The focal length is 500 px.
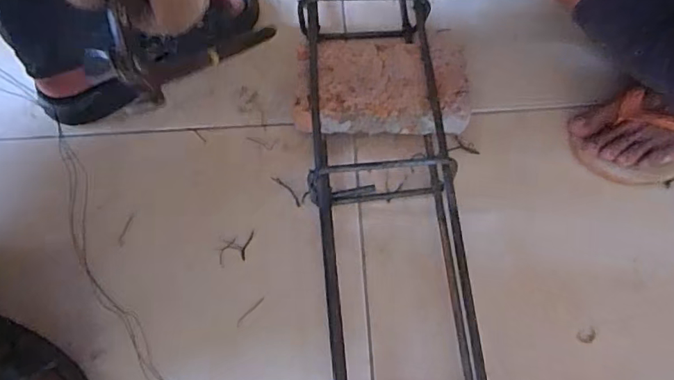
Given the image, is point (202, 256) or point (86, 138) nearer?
point (202, 256)

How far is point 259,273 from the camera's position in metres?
0.502

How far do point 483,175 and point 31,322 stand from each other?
0.482 meters

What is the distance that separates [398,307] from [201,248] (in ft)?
0.675

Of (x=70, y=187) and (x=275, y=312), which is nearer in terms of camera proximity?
(x=275, y=312)

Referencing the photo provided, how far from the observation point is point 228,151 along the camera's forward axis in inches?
22.00

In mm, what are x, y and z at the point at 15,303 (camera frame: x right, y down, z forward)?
(-319, 112, 499)

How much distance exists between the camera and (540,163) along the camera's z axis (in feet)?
1.773

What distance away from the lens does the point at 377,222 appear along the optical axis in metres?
0.516

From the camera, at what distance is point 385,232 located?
50.9 centimetres

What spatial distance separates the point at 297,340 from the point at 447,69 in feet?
1.005

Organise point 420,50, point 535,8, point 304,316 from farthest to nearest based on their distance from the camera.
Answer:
1. point 535,8
2. point 420,50
3. point 304,316

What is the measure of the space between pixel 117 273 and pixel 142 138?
154 mm

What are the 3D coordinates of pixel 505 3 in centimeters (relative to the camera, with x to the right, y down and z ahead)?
(21.0, -23.2, 62.6)

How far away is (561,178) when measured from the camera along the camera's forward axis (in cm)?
53.1

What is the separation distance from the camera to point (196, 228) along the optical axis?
0.522 metres

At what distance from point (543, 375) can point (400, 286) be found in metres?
0.152

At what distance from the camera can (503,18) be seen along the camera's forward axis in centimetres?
62.0

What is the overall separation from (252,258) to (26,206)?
10.06 inches

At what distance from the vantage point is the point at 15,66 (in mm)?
578

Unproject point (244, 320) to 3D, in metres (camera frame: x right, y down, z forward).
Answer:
(-0.089, 0.125, 0.483)

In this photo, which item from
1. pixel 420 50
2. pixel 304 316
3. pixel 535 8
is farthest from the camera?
pixel 535 8

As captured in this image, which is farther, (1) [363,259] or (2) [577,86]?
(2) [577,86]
